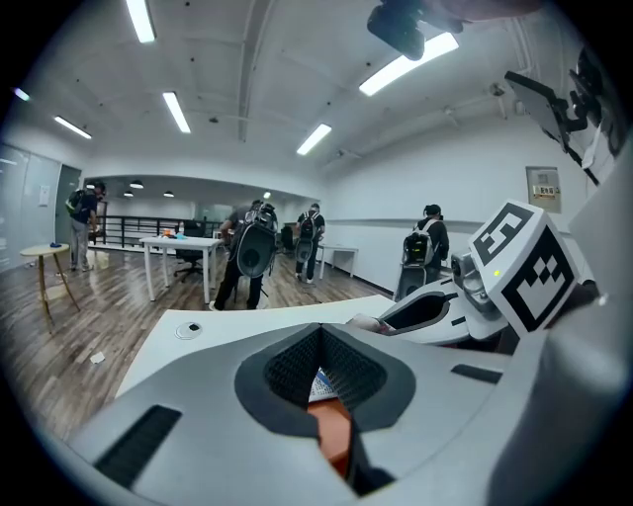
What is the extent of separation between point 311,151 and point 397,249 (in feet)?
11.038

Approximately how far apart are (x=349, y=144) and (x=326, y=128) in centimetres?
126.7

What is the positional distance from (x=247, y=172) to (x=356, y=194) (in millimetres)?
2945

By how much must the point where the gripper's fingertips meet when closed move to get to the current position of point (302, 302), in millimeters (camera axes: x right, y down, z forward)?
(-241, 675, 1899)

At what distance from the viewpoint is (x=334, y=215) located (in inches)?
169.42

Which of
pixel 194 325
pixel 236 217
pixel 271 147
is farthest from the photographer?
pixel 271 147

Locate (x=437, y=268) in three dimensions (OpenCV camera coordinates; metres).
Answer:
(1.357, 0.202, 1.443)

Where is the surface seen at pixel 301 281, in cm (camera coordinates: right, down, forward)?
(-35.2, 60.5, 291.2)

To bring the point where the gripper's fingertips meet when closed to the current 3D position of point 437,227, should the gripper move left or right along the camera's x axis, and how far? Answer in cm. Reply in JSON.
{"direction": "right", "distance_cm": 132.4}

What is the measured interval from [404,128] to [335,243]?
3212mm

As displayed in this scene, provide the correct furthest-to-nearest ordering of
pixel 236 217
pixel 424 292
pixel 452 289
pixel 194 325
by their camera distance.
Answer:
1. pixel 236 217
2. pixel 194 325
3. pixel 424 292
4. pixel 452 289

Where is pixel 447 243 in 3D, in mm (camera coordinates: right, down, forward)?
(1460, -81, 1391)

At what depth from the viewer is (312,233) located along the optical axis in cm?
272.2

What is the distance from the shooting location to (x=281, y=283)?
2.652 meters

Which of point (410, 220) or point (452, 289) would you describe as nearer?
point (452, 289)

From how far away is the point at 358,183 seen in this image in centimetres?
343.3

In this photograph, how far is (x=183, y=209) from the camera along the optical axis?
3571 mm

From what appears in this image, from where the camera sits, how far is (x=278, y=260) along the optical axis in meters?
4.434

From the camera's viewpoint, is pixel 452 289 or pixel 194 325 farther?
pixel 194 325

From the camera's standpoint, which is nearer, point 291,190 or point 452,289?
point 452,289

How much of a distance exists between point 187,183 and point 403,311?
218.62 inches

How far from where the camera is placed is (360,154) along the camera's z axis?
3183mm

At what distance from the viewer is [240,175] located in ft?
11.479

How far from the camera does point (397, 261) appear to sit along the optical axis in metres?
2.620

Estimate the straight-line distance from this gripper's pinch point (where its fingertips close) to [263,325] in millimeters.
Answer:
302

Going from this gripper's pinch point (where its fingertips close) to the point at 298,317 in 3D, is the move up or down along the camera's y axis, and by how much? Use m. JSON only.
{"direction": "down", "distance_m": 0.137}

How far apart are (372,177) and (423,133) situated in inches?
54.29
